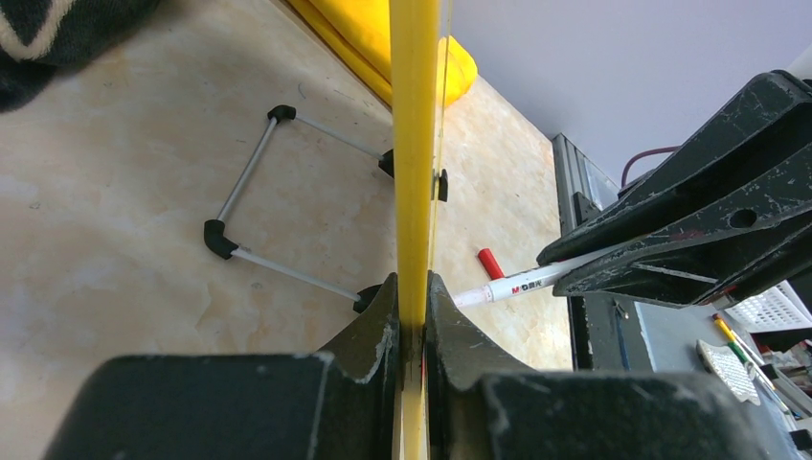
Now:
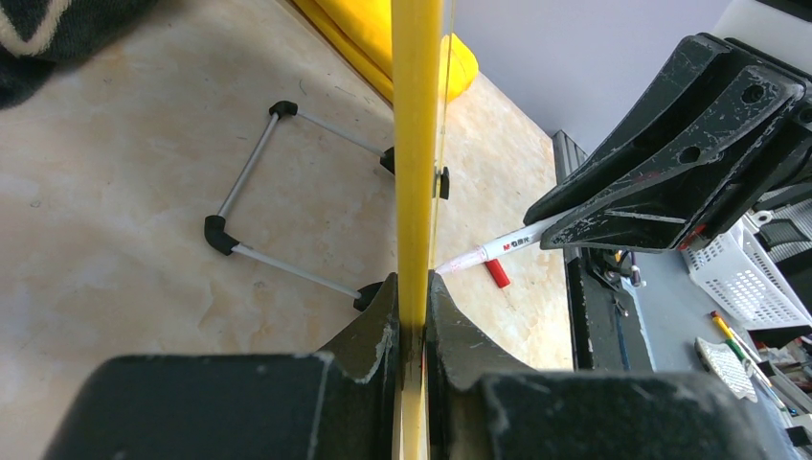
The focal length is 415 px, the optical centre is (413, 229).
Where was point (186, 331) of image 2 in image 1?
[183, 331]
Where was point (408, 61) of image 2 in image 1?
moved
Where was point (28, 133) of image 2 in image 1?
[28, 136]
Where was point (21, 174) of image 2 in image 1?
[21, 176]
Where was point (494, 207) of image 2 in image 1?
[493, 209]
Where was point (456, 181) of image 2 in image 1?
[455, 184]
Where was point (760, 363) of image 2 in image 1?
[763, 366]
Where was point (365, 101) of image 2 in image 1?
[364, 104]
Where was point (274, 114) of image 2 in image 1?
[272, 118]
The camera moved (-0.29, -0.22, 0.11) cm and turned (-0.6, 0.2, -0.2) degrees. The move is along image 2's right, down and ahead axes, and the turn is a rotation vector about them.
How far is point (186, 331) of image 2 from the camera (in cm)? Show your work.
Match in image 1: (183, 331)
Lens distortion: small
With the camera's turn undone = (183, 331) rotated by (0.6, -0.2, 0.2) degrees = (181, 326)
Parallax in x = 181 − 186 = -5 px, too small to triangulate
Estimated depth ≈ 20.4 cm
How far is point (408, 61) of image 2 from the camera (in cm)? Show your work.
Match in image 1: it moved, so can't triangulate
Estimated depth ≈ 6.1 cm
